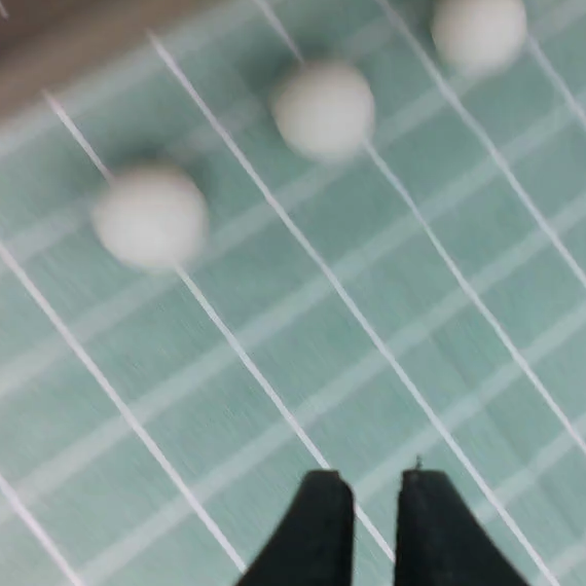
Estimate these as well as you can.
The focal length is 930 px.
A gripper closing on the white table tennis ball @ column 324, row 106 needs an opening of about 1.6 inches.
